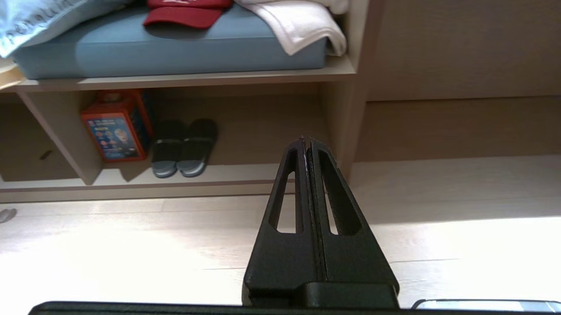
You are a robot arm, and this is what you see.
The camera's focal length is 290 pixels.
Q: I want the one farther from the camera, the spot at x=60, y=55 or the spot at x=495, y=143.
A: spot at x=495, y=143
Q: From this vantage point, how far off is the spot at x=542, y=39? Measure in inches. Leave out the unit.
A: 43.6
Q: Depth order question: does the spot at x=417, y=195 come after the spot at x=500, y=39 going away from the camera?
A: Nope.
Q: Determine the additional camera distance of the spot at x=520, y=81 over the spot at x=219, y=287. Measure in inches. Leave out the unit.
A: 19.1
Q: Please give distance of the spot at x=495, y=143 from the spot at x=60, y=55. Measure in inches. Leave out the unit.
A: 55.1
Q: What's the as-the-crow-flies distance from the spot at x=520, y=81 to the spot at x=219, y=287? Measure in inches. Leave out the unit.
A: 57.6
